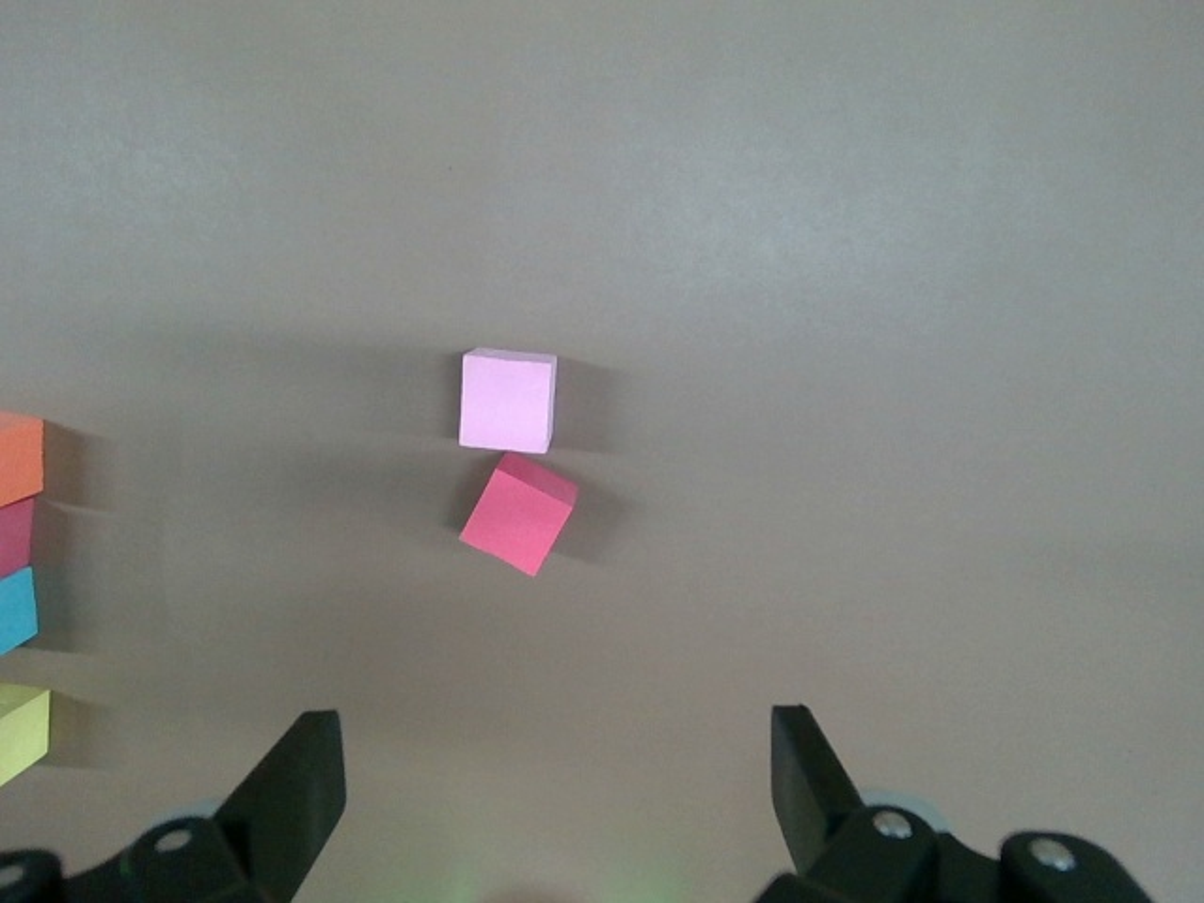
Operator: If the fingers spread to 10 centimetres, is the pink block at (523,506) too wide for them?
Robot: nope
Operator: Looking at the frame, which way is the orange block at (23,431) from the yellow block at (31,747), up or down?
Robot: up
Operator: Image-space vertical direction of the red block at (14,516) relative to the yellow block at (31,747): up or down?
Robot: up
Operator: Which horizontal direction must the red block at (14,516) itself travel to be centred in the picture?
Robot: right
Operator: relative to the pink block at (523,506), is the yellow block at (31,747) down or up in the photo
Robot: down
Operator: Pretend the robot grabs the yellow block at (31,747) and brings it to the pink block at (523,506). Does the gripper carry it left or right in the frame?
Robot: right
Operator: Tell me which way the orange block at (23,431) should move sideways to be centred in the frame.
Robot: right
